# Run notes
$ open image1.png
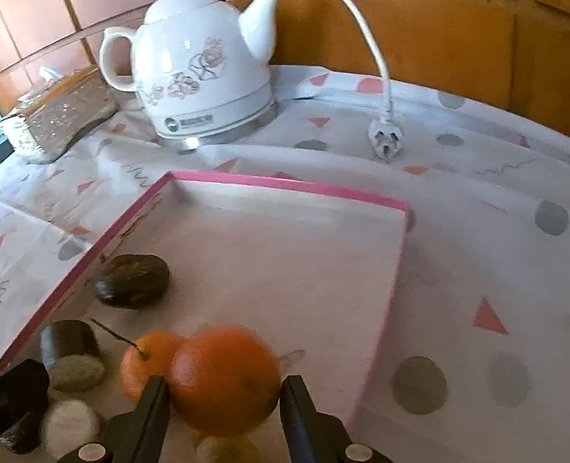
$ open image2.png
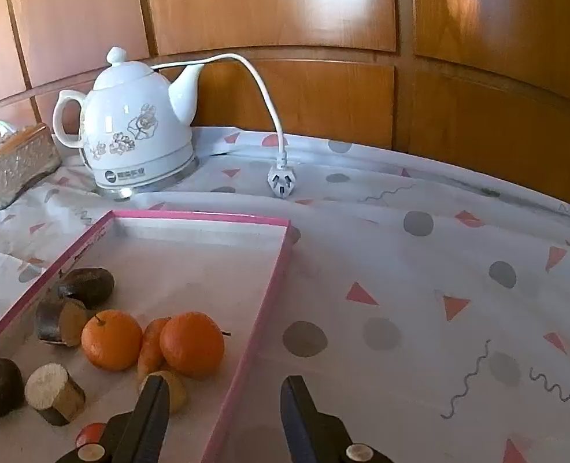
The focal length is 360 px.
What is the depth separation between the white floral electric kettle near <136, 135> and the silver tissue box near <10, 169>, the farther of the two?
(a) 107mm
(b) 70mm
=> (b)
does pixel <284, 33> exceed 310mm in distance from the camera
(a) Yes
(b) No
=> (a)
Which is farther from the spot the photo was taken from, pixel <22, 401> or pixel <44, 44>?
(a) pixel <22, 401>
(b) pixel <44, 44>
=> (b)
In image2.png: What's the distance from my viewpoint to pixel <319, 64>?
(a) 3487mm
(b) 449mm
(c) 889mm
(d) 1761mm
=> (b)
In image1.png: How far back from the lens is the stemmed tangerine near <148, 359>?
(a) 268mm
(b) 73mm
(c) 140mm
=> (c)
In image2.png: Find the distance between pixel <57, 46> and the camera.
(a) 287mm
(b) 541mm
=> (b)
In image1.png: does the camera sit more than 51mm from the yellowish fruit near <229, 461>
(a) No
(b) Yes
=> (b)
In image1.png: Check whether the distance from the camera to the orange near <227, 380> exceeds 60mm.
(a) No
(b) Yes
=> (b)
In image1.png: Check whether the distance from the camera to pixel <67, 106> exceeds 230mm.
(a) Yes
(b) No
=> (a)
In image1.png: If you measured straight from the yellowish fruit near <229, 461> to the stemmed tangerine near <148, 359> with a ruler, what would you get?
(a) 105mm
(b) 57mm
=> (b)
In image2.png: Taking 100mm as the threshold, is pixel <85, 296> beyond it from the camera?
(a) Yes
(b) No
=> (a)
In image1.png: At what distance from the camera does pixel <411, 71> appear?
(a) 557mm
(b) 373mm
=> (b)
